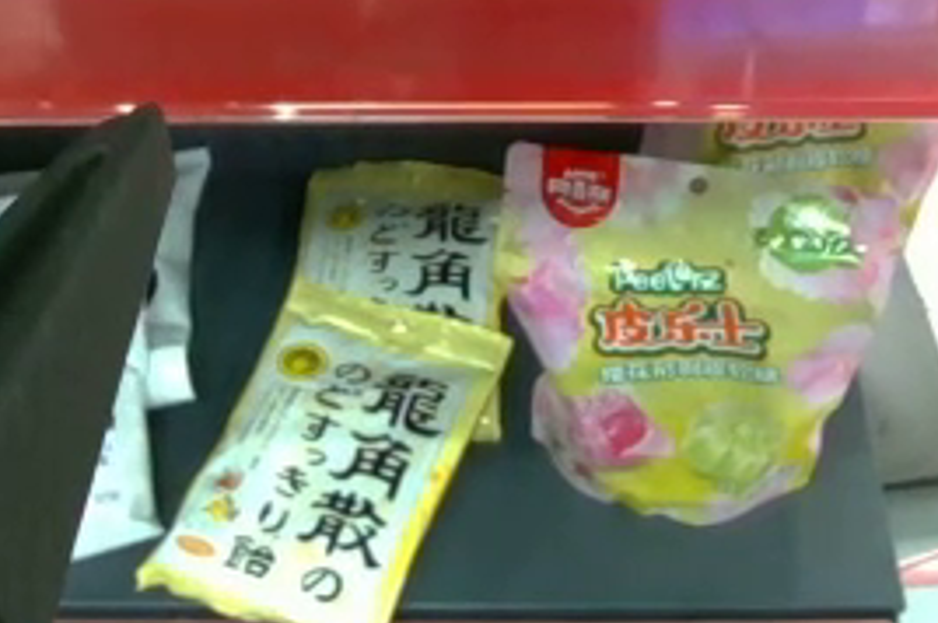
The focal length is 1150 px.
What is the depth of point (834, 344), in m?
0.519
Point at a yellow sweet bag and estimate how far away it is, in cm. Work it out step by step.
Pixel: (299, 523)
Edges: (256, 619), (396, 309)
Size in pixels = √((396 − 256)² + (619 − 309)²) = 340 px
Real size ≈ 18.1 cm
Depth = focal length × real size ÷ size in pixels = 1150 × 18.1 ÷ 340 = 61.2 cm
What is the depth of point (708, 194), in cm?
51.1
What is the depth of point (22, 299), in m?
0.092
